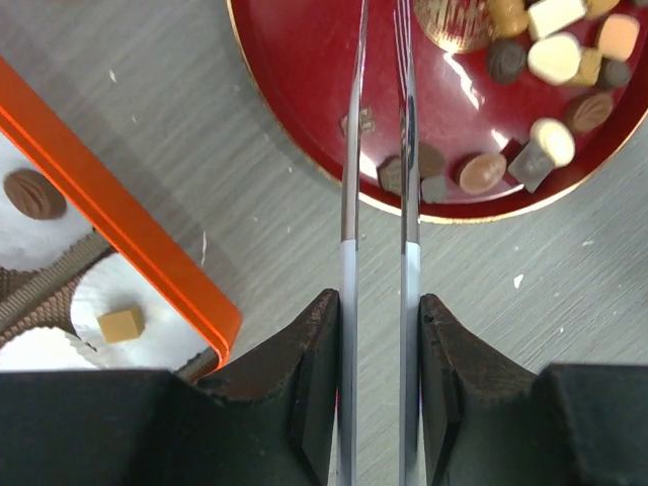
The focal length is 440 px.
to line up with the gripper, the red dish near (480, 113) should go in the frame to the left.
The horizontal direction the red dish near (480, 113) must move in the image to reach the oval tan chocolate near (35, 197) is left.
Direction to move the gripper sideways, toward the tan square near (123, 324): left.
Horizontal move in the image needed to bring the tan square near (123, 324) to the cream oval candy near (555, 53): right.
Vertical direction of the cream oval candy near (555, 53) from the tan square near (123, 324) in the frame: up
